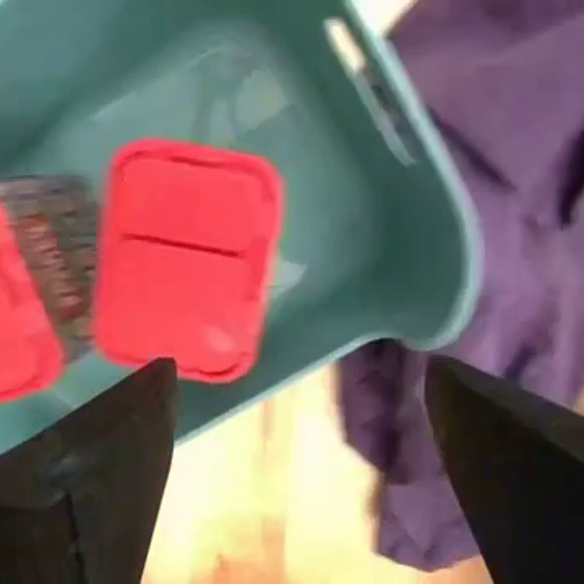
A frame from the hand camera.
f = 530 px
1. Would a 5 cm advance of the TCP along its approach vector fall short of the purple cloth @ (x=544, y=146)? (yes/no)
yes
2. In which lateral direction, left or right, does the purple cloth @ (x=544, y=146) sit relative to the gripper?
right
